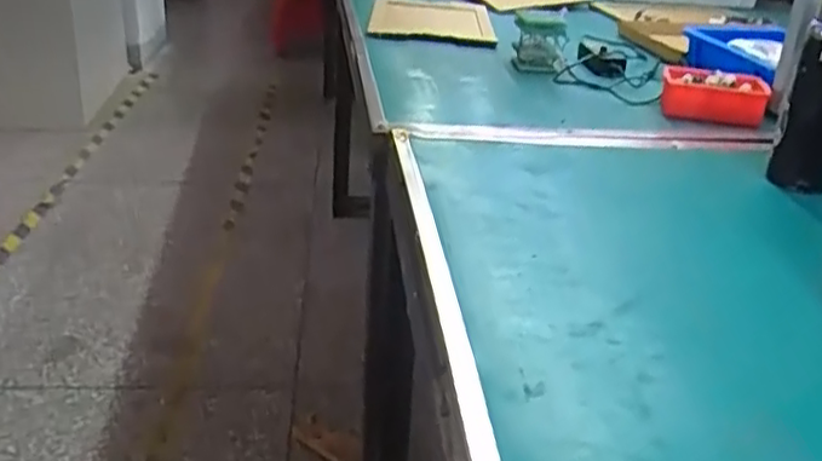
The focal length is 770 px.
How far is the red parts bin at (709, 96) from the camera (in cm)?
113.0
